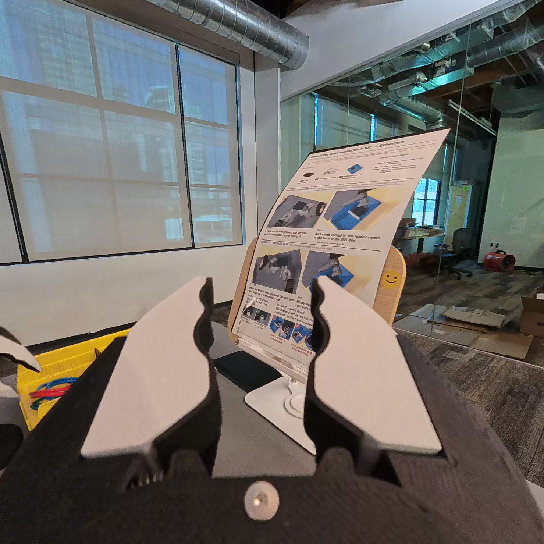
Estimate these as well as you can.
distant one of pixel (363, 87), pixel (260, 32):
pixel (363, 87)
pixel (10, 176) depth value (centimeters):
238
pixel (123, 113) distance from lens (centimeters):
289
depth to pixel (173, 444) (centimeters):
6
